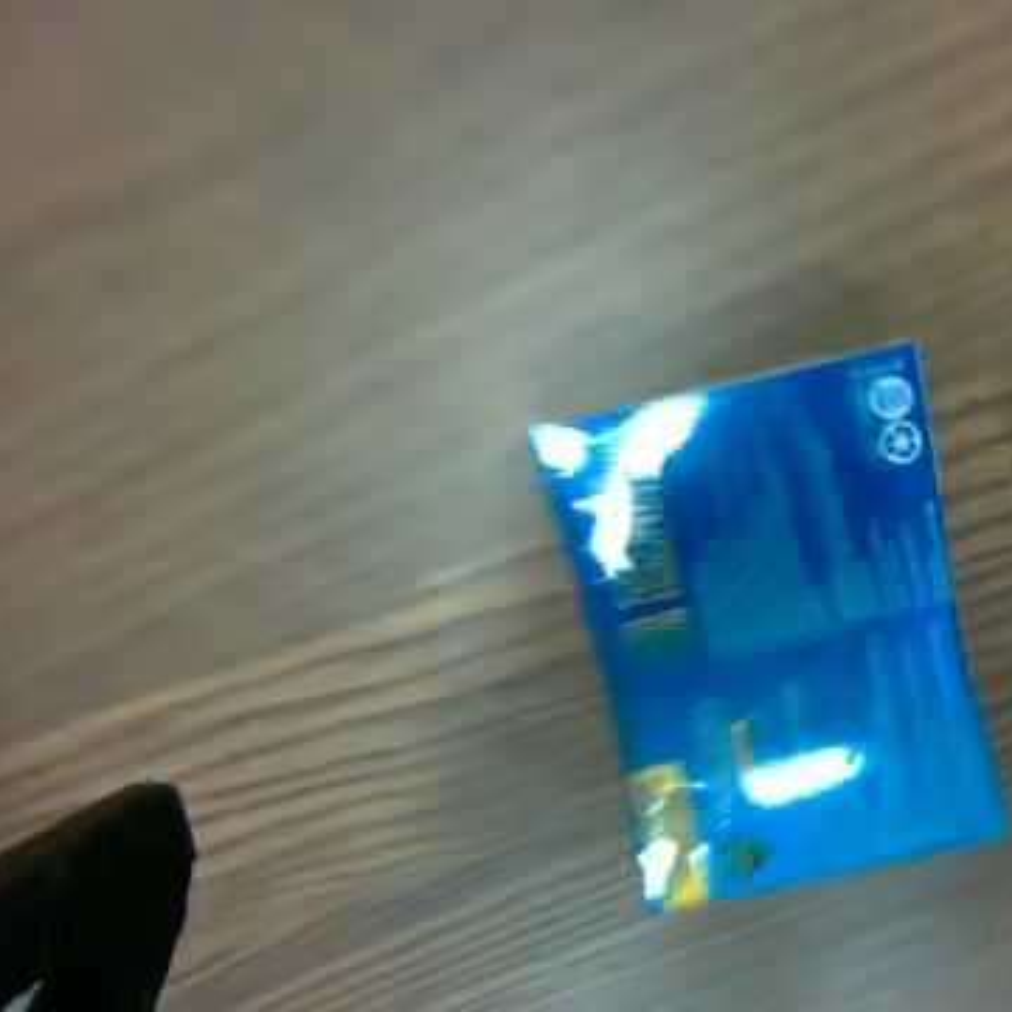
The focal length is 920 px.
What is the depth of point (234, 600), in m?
0.232
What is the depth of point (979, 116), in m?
0.207
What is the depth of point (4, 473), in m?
0.231
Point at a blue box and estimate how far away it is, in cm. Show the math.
Pixel: (746, 501)
Edge pixels: (723, 387), (832, 875)
Size in the image = √((832 − 723)² + (875 − 387)²) = 500 px
Physical size ≈ 11.0 cm
Depth = focal length × physical size ÷ size in the image = 920 × 11.0 ÷ 500 = 20.2 cm
